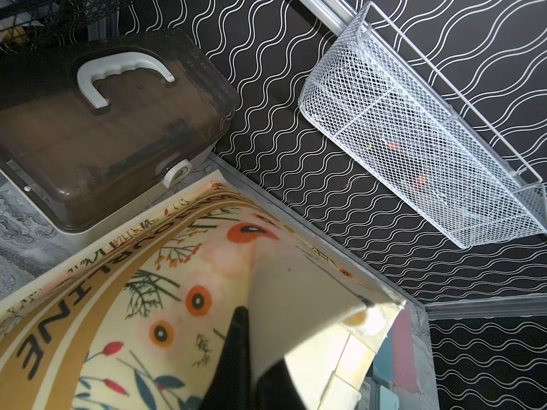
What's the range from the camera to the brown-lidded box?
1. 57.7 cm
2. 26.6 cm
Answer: 2.
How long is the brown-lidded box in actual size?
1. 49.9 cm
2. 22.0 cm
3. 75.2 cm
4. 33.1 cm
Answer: 4.
